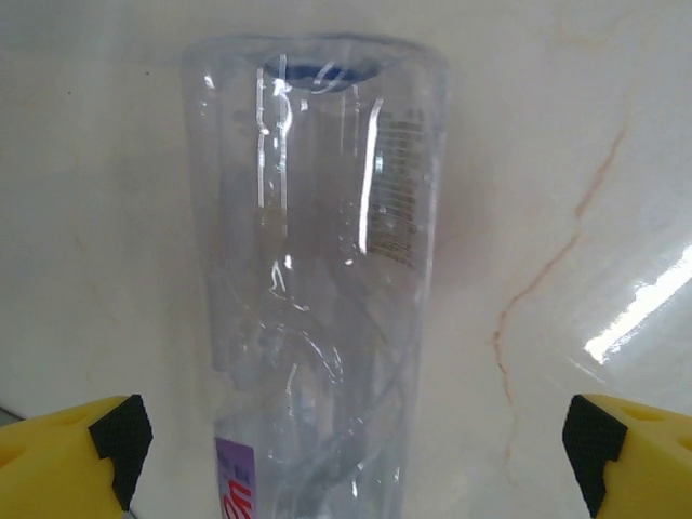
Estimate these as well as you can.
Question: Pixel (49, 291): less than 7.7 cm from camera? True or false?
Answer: False

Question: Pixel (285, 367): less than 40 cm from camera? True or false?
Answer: True

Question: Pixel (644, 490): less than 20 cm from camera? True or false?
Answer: True

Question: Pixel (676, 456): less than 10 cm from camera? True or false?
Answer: True

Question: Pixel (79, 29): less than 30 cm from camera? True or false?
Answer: True

